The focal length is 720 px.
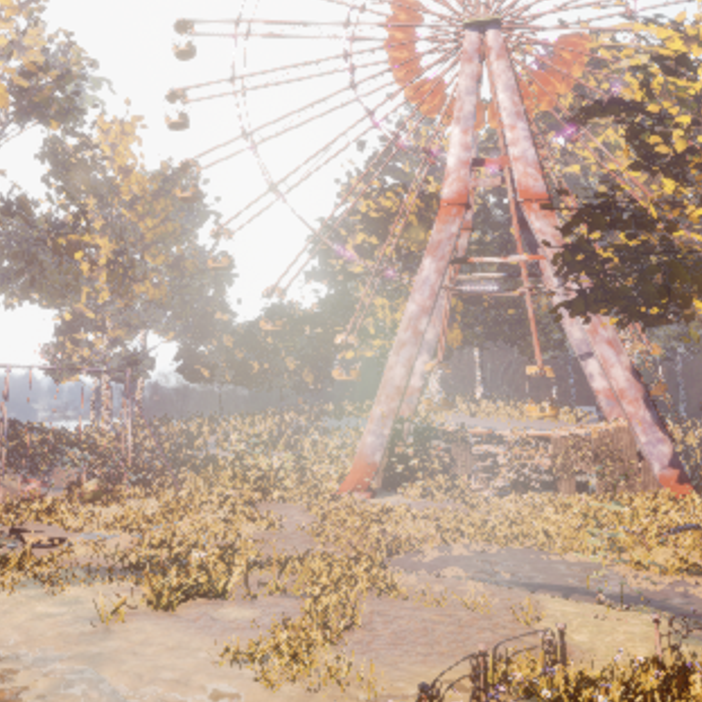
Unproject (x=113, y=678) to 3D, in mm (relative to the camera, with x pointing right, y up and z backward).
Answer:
(-3873, -5080, -12420)

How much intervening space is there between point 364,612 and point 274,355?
1796 inches

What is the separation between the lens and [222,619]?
15.8 m

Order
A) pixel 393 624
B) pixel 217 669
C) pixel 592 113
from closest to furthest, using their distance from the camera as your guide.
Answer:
pixel 217 669
pixel 393 624
pixel 592 113

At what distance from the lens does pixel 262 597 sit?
17725 millimetres

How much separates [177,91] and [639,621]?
136 ft

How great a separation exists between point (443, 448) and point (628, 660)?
29434mm

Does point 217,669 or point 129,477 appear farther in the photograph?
point 129,477

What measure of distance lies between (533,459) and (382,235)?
21.3m

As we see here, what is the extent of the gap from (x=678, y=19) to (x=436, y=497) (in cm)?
2283

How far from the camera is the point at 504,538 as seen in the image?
29.7 metres

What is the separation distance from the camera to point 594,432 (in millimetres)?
39697

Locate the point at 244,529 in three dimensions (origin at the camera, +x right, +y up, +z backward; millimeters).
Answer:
(-3709, -5709, -25502)

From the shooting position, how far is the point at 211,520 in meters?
26.5

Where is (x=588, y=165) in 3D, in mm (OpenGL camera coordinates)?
(23624, 19095, -73674)

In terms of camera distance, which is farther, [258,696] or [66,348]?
[66,348]

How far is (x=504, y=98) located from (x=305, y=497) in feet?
80.4

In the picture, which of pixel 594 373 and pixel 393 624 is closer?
pixel 393 624

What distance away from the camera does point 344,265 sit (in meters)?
55.4

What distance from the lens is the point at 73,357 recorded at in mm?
70363

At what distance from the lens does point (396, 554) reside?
2656 cm

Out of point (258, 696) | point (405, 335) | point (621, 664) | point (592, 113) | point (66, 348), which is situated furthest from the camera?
point (66, 348)

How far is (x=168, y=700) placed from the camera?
11767 millimetres
